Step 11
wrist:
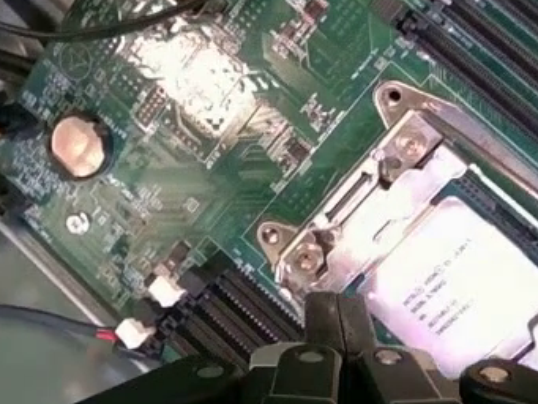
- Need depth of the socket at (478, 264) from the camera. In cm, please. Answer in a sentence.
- The camera sees the socket at (478, 264) at a depth of 16.6 cm.
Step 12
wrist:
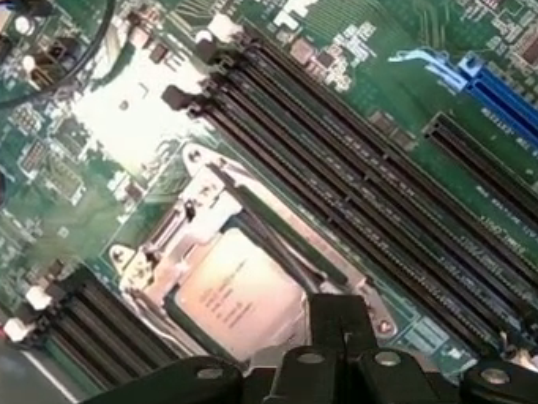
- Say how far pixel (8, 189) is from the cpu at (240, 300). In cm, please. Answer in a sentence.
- The Euclidean distance from pixel (8, 189) to the cpu at (240, 300) measures 11.4 cm.
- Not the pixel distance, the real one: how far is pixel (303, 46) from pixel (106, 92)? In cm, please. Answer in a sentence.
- The actual distance between pixel (303, 46) and pixel (106, 92) is close to 8.3 cm.
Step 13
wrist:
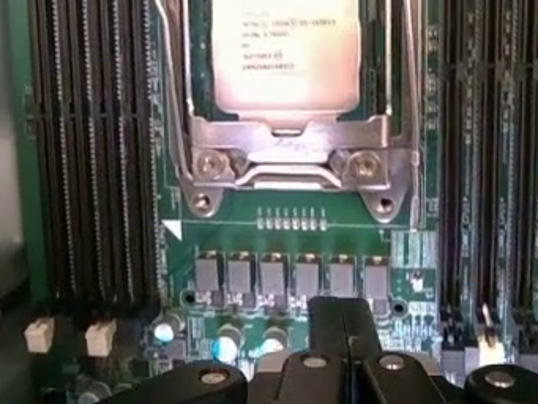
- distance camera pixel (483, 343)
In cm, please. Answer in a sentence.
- Relative to the camera, pixel (483, 343) sits at a depth of 17.3 cm.
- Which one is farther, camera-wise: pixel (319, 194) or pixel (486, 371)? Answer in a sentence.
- Of the two, pixel (319, 194) and pixel (486, 371), the farther is pixel (319, 194).
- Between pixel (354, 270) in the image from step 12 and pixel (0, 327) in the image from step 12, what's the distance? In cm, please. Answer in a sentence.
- Measured in 3D, the distance from pixel (354, 270) in the image from step 12 to pixel (0, 327) in the image from step 12 is 15.6 cm.
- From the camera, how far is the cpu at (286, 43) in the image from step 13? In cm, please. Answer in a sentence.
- The distance between the lens and the cpu at (286, 43) in the image from step 13 is 17.3 cm.
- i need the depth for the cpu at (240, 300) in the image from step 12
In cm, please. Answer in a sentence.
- The z-distance from the camera to the cpu at (240, 300) in the image from step 12 is 23.8 cm.
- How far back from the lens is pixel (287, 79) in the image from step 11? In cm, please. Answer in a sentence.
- Pixel (287, 79) in the image from step 11 lies at roughly 17.8 cm from the camera.
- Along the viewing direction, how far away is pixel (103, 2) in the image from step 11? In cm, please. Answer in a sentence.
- The estimated depth of pixel (103, 2) in the image from step 11 from the camera is 19.2 cm.
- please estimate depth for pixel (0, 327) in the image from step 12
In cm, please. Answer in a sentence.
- Measured from the camera, pixel (0, 327) in the image from step 12 is 27.4 cm away.
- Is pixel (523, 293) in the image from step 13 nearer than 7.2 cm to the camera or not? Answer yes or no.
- no
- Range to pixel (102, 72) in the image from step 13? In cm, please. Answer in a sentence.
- Measured from the camera, pixel (102, 72) in the image from step 13 is 19.2 cm away.
